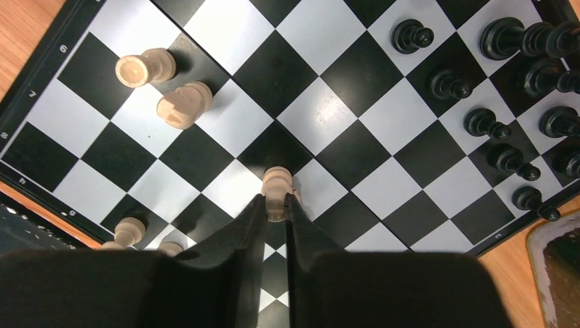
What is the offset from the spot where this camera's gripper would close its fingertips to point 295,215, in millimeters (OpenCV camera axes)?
(9, 1, -35)

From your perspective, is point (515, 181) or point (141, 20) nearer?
point (141, 20)

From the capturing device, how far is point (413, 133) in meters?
0.164

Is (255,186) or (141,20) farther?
(255,186)

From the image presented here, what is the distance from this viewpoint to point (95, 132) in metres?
0.160

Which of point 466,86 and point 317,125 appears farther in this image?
point 317,125

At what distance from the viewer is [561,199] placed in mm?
186

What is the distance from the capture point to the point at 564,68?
15.1cm

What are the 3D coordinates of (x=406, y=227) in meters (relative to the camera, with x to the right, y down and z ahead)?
(0.077, 0.042, 0.190)

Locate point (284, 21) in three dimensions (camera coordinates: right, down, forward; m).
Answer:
(-0.001, -0.067, 0.140)

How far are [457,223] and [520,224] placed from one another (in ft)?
0.142

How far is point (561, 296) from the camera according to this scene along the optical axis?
20.6cm

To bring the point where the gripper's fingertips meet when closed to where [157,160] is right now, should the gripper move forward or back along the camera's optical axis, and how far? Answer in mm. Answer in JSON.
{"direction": "forward", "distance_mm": 19}

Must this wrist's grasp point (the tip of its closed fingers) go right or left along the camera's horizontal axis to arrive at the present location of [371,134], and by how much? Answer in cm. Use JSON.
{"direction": "right", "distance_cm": 5.3}

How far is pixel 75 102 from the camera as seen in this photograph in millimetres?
154

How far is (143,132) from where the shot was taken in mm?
161

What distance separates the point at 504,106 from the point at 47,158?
0.257 meters

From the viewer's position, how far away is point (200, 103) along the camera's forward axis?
0.133 m

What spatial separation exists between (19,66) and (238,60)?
125 millimetres

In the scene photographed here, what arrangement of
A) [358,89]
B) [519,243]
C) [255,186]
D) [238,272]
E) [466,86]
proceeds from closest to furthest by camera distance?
[238,272], [466,86], [358,89], [255,186], [519,243]

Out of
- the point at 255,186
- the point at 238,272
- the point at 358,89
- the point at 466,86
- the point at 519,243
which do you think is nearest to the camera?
the point at 238,272

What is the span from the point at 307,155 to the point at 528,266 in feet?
0.678

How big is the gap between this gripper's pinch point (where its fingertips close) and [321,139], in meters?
0.044

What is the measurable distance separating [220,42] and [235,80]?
0.75 inches

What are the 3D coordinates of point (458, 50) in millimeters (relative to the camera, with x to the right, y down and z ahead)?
(86, -56, 147)

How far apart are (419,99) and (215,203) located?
5.14 inches

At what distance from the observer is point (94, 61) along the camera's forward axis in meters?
0.146
